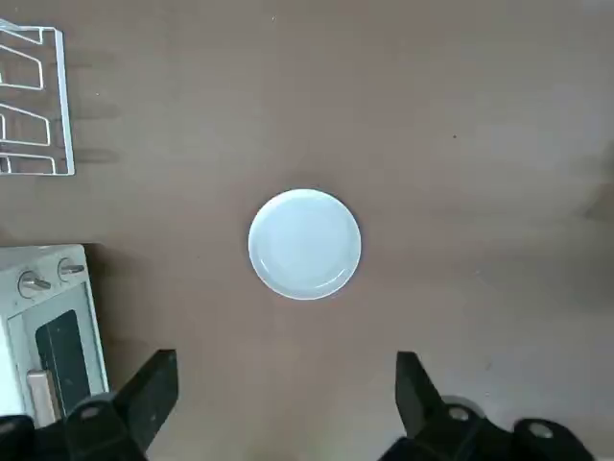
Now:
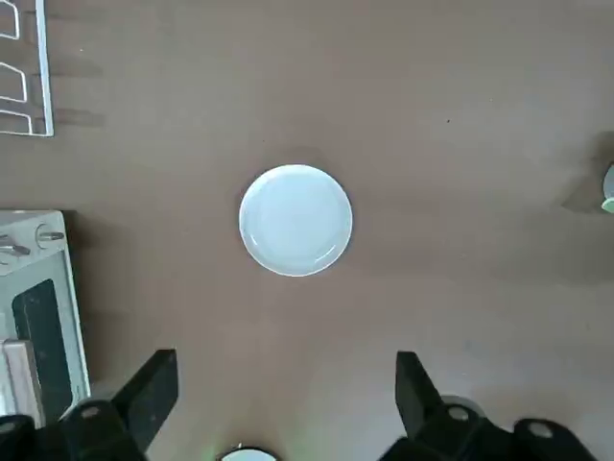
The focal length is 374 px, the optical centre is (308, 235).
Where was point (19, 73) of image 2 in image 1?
[43, 120]
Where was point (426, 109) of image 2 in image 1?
[430, 126]
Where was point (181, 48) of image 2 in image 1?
[187, 85]
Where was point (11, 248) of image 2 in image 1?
[33, 283]
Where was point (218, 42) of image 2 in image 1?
[221, 77]
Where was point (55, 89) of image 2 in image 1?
[75, 131]
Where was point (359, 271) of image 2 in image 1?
[371, 292]
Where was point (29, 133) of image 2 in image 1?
[52, 173]
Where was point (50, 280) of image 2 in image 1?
[72, 311]
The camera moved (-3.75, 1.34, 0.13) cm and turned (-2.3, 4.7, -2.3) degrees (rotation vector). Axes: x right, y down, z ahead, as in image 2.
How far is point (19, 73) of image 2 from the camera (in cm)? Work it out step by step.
Same point in image 1: (43, 120)
Lens distortion: small
Corrected for the turn = (43, 120) rotated by (2.3, -4.7, 2.3) degrees = (-5, 83)
Parallax in x = -5 - 19 = -24 px
Pixels from centre = -5 - 308 = -313 px
Depth = (focal length * move right - pixels from centre * move ahead) / parallax = (374 * (-3.75) - (-313) * 0.13) / (-24) = (-1402.5 - (-40.69)) / (-24) = -1361.81 / (-24) = 56.7 cm
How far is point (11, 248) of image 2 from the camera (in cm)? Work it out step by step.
Same point in image 1: (33, 283)
Lens distortion: small
Corrected for the turn = (33, 283) rotated by (2.3, -4.7, 2.3) degrees = (-18, 258)
Parallax in x = -18 - 11 = -29 px
Pixels from centre = -18 - 308 = -326 px
Depth = (focal length * move right - pixels from centre * move ahead) / parallax = (374 * (-3.75) - (-326) * 0.13) / (-29) = (-1402.5 - (-42.38)) / (-29) = -1360.12 / (-29) = 46.9 cm
